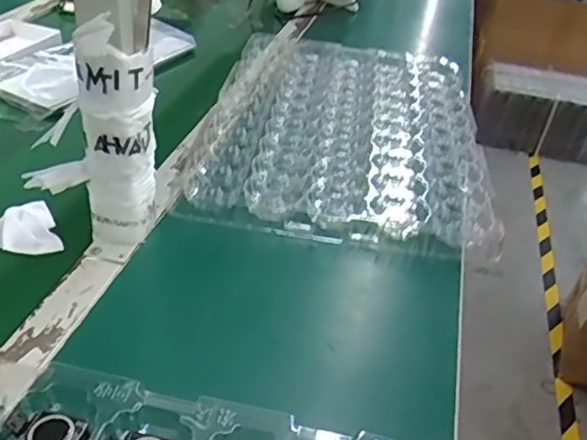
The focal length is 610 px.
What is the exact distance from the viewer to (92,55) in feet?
1.470

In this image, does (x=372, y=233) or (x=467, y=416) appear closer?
(x=372, y=233)

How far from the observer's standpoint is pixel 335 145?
750 millimetres

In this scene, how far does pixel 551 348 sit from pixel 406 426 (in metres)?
1.210

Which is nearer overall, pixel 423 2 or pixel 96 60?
pixel 96 60

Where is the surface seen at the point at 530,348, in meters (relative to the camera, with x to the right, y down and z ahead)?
(0.632, 0.343, 1.628)

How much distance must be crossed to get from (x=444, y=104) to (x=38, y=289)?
60.5cm

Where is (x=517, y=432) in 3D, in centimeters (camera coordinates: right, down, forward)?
(50.6, 48.0, 137.7)

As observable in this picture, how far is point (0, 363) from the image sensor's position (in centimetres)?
44.5

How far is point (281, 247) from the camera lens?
1.976ft

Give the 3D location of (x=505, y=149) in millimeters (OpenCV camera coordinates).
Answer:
(936, -310, 2687)

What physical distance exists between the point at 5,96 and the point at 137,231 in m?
0.353

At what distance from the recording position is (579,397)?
58.21 inches

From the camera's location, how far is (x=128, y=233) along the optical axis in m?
0.560

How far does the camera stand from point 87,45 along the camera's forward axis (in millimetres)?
447

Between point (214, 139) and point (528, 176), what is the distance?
7.109 ft

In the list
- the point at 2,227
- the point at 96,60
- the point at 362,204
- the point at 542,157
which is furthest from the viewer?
the point at 542,157

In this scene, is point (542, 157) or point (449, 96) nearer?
point (449, 96)

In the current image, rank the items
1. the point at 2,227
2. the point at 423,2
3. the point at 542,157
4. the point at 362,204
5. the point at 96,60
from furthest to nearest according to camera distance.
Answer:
the point at 542,157 → the point at 423,2 → the point at 362,204 → the point at 2,227 → the point at 96,60

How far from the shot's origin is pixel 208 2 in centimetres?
125.4

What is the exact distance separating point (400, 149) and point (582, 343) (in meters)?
0.973

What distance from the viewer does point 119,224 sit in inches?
21.80

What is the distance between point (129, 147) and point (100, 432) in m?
0.230
